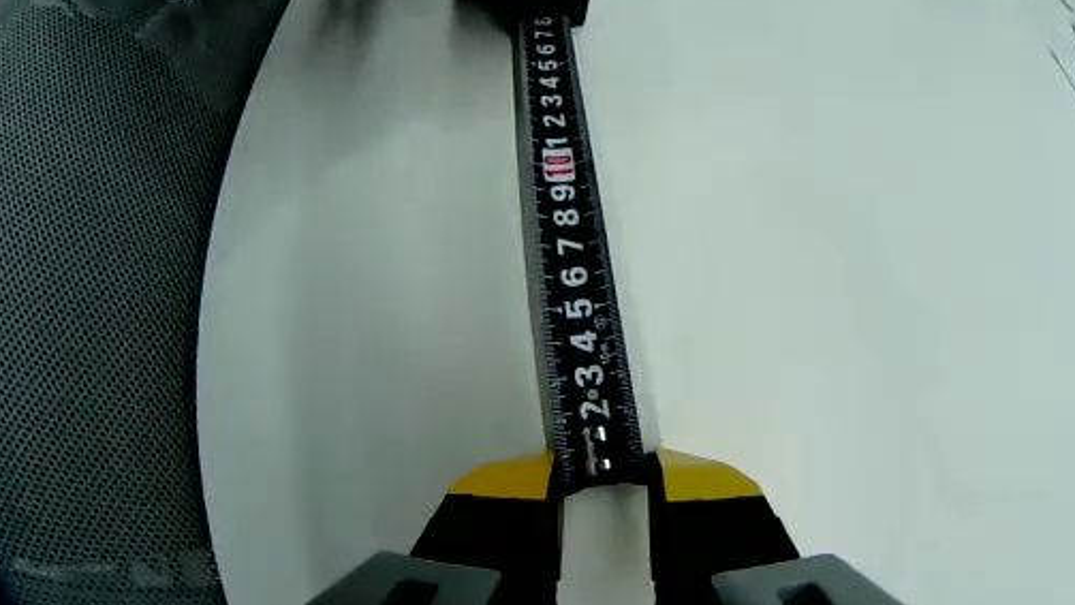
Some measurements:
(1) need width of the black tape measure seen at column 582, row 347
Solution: 2.3 cm
